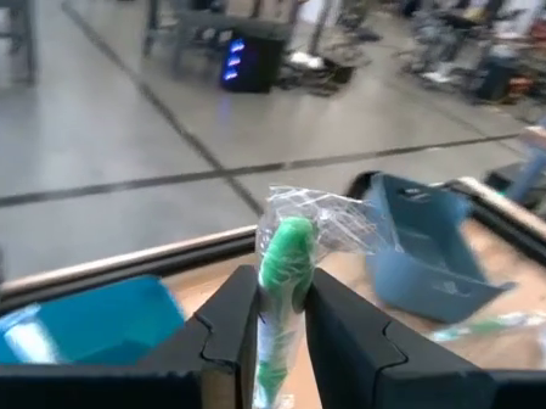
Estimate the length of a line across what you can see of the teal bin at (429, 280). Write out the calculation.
True size ≈ 22.2 cm
Opposite edges: (381, 174), (462, 319)
Apparent size = sqrt((462 - 381)^2 + (319 - 174)^2) = 166 px
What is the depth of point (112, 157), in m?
2.255
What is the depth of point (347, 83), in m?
4.919
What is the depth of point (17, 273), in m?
1.432
